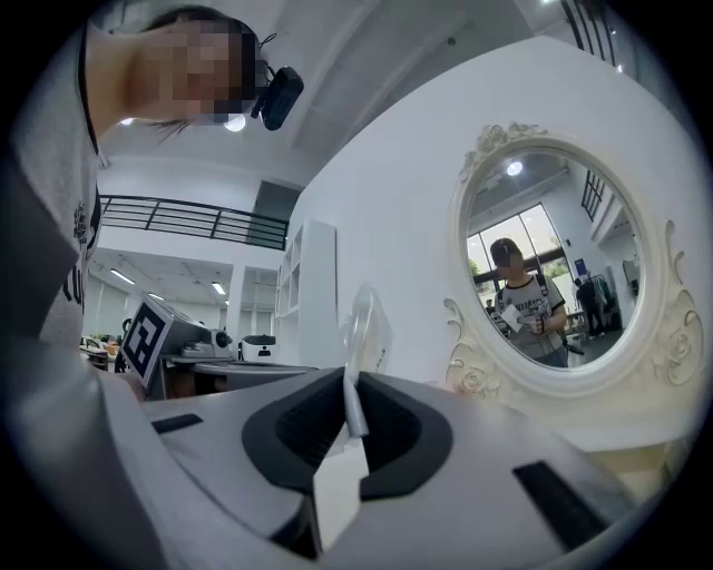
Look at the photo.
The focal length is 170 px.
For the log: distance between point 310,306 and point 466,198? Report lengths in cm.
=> 87.6
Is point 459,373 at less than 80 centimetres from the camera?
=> Yes.
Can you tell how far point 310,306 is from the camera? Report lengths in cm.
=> 93.5
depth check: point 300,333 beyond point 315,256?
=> No.
